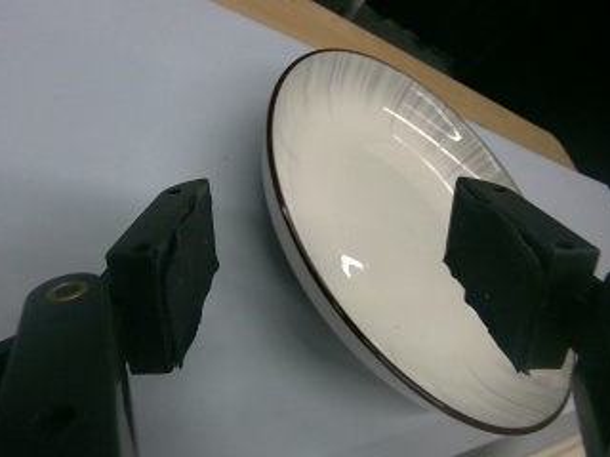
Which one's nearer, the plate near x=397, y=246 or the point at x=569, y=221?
plate near x=397, y=246

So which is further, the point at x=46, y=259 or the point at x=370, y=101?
point at x=370, y=101

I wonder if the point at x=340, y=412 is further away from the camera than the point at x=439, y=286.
No

